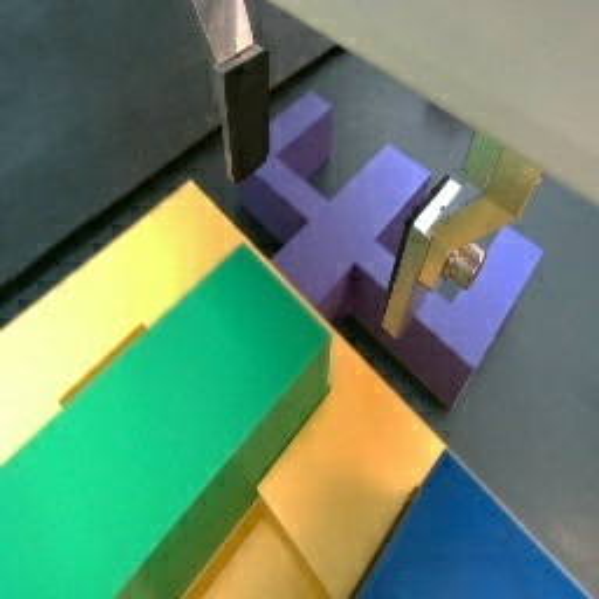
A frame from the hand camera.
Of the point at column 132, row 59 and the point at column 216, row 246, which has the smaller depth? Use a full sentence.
Of the point at column 216, row 246 and the point at column 132, row 59, the one nearer the lens is the point at column 216, row 246.
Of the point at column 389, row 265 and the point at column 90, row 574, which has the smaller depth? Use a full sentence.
Of the point at column 90, row 574 and the point at column 389, row 265, the one nearer the lens is the point at column 90, row 574.
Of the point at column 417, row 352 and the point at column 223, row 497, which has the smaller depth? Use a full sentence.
Of the point at column 223, row 497 and the point at column 417, row 352, the one nearer the lens is the point at column 223, row 497.
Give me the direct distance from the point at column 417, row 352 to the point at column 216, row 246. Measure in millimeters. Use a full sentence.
The direct distance between the point at column 417, row 352 and the point at column 216, row 246 works out to 98 mm.
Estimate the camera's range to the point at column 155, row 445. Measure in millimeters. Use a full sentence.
The camera is separated from the point at column 155, row 445 by 85 mm.
